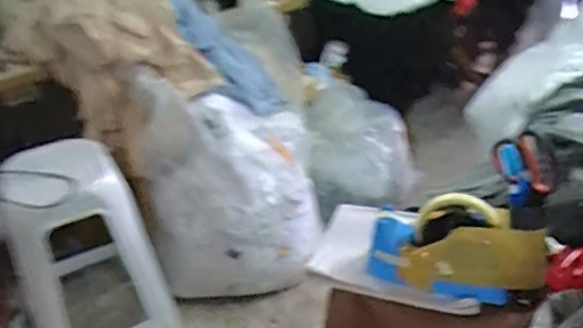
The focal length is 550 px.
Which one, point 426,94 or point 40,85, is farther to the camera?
point 426,94

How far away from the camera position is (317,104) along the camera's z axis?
7.093ft

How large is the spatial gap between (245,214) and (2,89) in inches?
32.33

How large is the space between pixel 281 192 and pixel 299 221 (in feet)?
0.465

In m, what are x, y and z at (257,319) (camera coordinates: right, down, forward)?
(-0.111, 0.499, 1.754)

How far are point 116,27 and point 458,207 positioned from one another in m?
1.256

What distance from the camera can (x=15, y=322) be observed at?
6.118 ft

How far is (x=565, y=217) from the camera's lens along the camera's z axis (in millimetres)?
584

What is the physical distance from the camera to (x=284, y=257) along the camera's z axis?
1803mm

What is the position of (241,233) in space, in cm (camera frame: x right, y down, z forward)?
(-15.5, 21.3, 167.9)

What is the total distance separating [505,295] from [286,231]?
1.207 meters

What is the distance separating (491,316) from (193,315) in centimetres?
128.9

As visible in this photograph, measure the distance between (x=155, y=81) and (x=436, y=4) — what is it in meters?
1.197

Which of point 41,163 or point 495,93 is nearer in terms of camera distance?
point 495,93

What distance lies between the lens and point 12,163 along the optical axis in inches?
60.88

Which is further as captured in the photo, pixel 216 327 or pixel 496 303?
pixel 216 327

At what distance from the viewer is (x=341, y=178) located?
6.007ft

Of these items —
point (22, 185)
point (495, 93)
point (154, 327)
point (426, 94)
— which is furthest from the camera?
point (426, 94)

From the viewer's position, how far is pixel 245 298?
1.813m

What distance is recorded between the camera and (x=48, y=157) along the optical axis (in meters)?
1.531

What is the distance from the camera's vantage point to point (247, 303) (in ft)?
5.913

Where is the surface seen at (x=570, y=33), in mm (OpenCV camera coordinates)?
(638, -299, 1249)

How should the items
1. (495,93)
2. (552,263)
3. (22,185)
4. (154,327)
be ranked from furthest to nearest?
1. (154,327)
2. (22,185)
3. (495,93)
4. (552,263)
